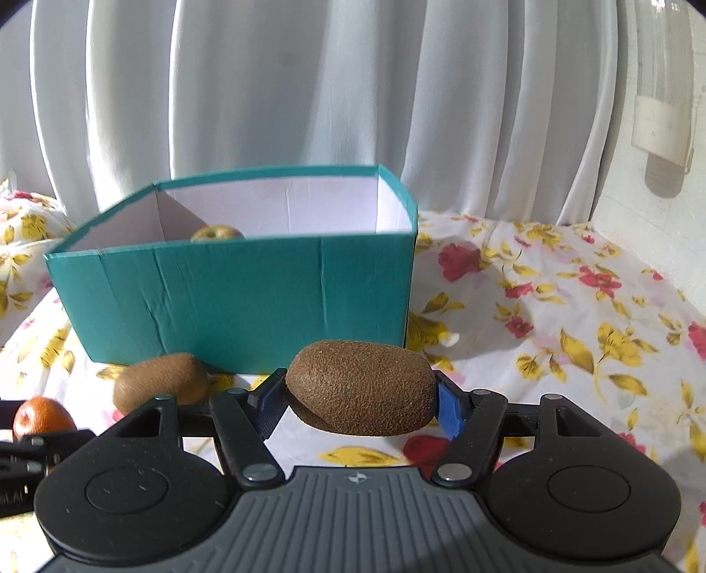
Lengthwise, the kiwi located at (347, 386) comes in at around 5.5 cm.
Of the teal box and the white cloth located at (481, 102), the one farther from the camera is the white cloth.
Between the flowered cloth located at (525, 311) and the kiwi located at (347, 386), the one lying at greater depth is the flowered cloth.
